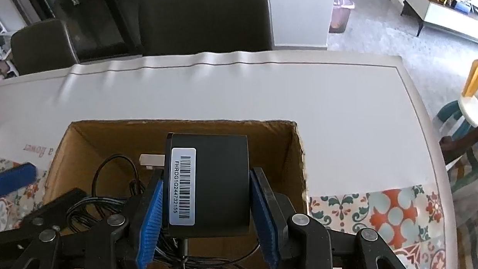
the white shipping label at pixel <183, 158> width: 0.5 inches
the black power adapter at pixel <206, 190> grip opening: 1.5 inches
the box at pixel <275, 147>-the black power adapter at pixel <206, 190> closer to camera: The black power adapter
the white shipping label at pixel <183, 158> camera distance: 4.2 inches
